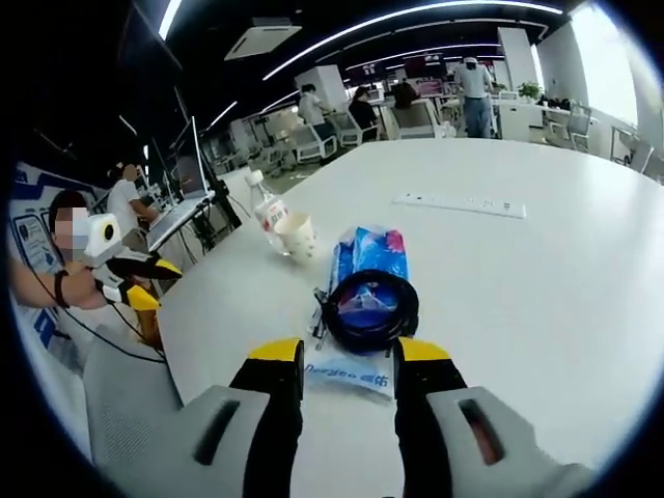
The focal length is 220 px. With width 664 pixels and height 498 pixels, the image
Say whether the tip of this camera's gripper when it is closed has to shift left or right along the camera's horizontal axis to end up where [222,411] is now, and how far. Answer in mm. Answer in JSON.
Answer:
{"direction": "left", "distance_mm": 48}

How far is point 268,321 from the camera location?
11.98 inches

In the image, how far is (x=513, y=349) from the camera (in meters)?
0.159

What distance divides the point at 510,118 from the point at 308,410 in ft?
10.264

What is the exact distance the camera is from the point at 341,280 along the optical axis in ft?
0.889

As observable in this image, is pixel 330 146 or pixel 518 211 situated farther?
pixel 330 146

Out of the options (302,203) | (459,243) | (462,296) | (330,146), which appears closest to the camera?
(462,296)

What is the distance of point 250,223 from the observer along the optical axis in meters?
0.646

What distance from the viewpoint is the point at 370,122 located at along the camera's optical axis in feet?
8.815

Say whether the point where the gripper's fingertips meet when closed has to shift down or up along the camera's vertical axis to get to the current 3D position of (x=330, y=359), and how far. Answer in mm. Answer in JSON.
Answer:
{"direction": "down", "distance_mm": 71}

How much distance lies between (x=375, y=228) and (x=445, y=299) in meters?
0.140

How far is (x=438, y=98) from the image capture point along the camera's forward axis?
7.700 feet

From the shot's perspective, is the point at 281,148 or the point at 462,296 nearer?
the point at 462,296

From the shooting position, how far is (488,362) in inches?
6.38

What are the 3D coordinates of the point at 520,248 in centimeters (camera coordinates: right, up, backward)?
(27.3, -0.8, -25.5)

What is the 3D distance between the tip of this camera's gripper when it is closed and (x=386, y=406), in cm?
11.4

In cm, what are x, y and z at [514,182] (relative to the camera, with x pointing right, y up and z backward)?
(41.6, 14.8, -39.7)

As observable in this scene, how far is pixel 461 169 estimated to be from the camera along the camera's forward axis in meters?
0.523

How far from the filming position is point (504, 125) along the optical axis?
6.092ft

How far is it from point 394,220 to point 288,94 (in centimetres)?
607.9

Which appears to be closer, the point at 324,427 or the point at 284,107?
the point at 324,427

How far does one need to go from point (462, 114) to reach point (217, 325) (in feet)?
9.919

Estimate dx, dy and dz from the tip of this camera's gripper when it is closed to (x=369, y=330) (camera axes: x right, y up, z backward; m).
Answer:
(0.017, -0.035, -0.087)

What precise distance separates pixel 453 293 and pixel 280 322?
0.242 meters

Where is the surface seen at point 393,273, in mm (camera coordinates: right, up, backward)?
(69, -40, -288)

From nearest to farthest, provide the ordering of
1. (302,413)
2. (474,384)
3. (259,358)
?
(259,358) → (474,384) → (302,413)

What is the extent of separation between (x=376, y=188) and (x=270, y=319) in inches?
16.43
